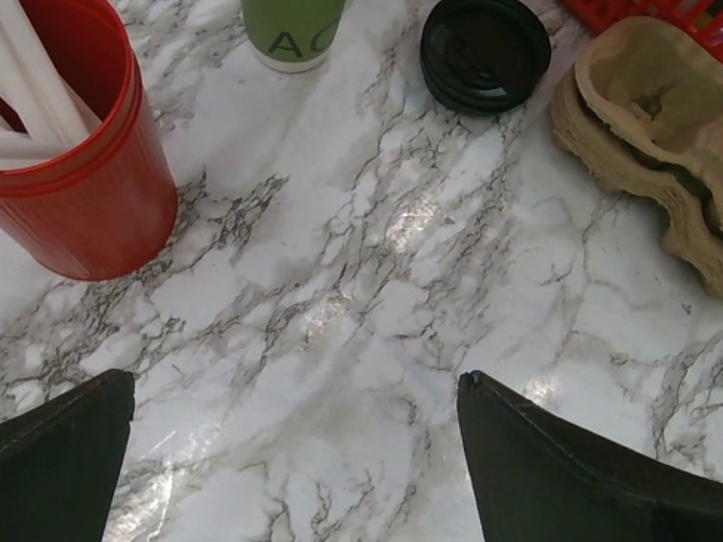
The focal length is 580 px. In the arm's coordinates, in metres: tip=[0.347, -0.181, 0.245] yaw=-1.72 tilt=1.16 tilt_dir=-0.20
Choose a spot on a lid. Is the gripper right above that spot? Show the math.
Lid: at (486, 45)
Going straight down, the gripper lands at: (273, 440)
Gap right in the image ≈ 0.151 m
Gap up in the image ≈ 0.282 m
Image right, in the arm's axes = (cos(yaw), sin(yaw)) = (cos(-1.72), sin(-1.72)) = (-0.149, -0.989)
Image up, in the arm's axes = (-sin(yaw), cos(yaw)) = (0.989, -0.149)
Move = gap right · image right + gap up · image up = 0.151 · (-0.149, -0.989) + 0.282 · (0.989, -0.149) = (0.256, -0.191) m
Target = tip + move = (0.347, -0.181) + (0.256, -0.191) = (0.603, -0.372) m
Distance to move = √(0.256² + (-0.191)²) = 0.319 m
Lined up (within 0.02 m)? 0.319 ≥ 0.02, so no
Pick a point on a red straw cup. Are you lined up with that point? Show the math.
Red straw cup: at (92, 212)
Going straight down, the gripper lands at: (273, 440)
Gap right in the image ≈ -0.093 m
Gap up in the image ≈ 0.103 m
Image right, in the arm's axes = (cos(yaw), sin(yaw)) = (cos(-1.72), sin(-1.72)) = (-0.149, -0.989)
Image up, in the arm's axes = (-sin(yaw), cos(yaw)) = (0.989, -0.149)
Move = gap right · image right + gap up · image up = -0.093 · (-0.149, -0.989) + 0.103 · (0.989, -0.149) = (0.116, 0.077) m
Target = tip + move = (0.347, -0.181) + (0.116, 0.077) = (0.463, -0.104) m
Distance to move = √(0.116² + 0.077²) = 0.139 m
Lined up (within 0.02 m)? 0.139 ≥ 0.02, so no
